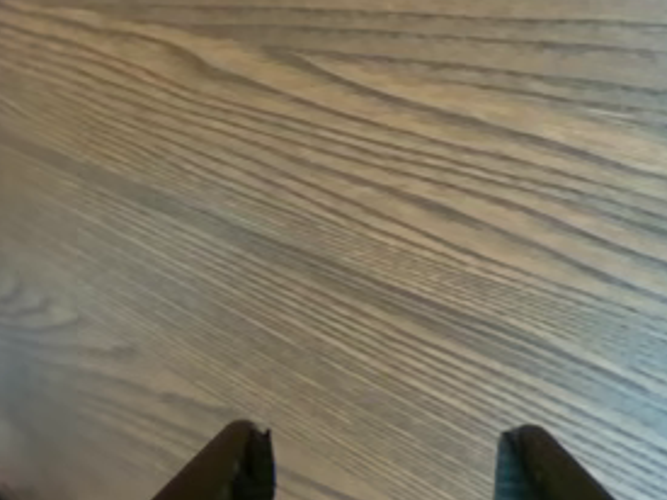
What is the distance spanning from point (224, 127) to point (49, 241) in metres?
0.172

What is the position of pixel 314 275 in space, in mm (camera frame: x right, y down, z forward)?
(-7, 9, 295)

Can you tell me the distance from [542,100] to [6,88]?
0.307 m

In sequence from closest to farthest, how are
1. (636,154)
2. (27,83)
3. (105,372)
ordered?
1. (636,154)
2. (27,83)
3. (105,372)

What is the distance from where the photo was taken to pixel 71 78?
36.8cm

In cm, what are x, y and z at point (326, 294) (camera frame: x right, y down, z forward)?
(-0.2, 1.6, 29.4)

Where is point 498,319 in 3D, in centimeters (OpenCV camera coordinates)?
(5.1, 2.1, 24.4)

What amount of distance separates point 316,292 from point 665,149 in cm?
14.4

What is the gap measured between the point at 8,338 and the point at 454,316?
34.7 cm

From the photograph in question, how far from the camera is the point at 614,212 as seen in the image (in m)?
0.206

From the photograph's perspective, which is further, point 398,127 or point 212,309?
point 212,309

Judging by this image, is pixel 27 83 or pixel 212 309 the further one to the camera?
pixel 27 83

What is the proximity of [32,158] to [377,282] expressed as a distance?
0.755 feet

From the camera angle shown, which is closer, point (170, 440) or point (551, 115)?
point (551, 115)

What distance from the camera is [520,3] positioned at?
0.205 m

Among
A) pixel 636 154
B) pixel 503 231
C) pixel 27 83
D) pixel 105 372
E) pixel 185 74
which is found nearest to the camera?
pixel 636 154

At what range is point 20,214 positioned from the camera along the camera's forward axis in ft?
1.454

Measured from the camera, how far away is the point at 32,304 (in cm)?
46.6

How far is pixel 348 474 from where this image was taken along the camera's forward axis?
31.6 centimetres

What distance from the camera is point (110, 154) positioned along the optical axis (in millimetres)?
365

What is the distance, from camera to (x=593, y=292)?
0.218 metres

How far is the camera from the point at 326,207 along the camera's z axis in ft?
0.918

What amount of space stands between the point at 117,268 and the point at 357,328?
0.500 ft
